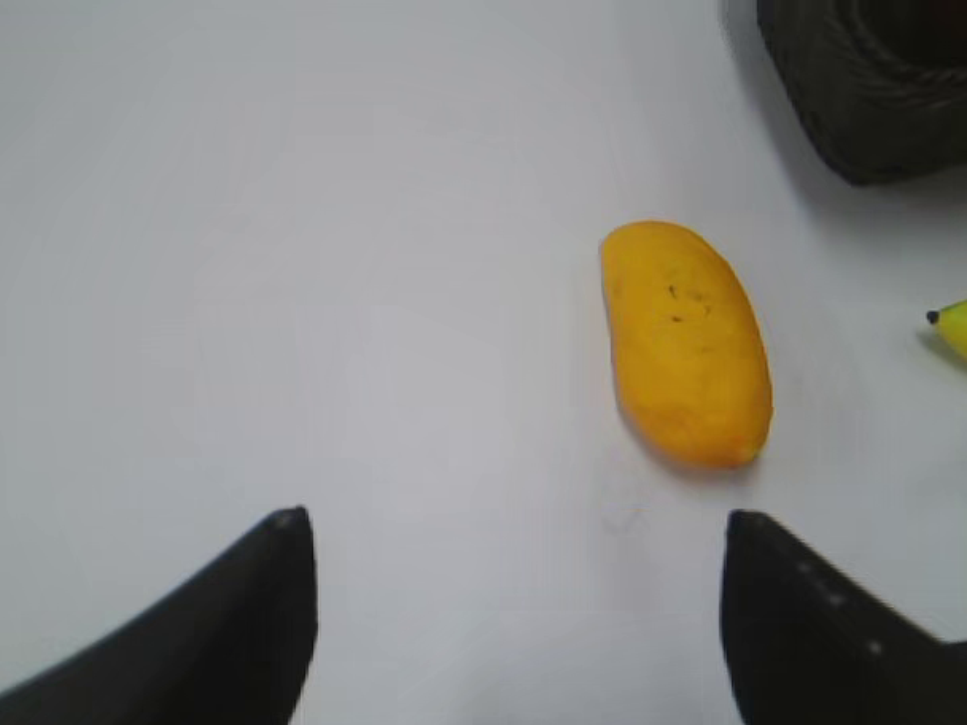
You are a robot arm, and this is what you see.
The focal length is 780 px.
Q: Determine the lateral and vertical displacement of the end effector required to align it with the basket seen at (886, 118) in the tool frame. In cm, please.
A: right: 17.7 centimetres, up: 4.9 centimetres
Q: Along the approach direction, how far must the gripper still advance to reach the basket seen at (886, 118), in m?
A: 0.290 metres
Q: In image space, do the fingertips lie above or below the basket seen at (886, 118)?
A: below
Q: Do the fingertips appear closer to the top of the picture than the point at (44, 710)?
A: yes
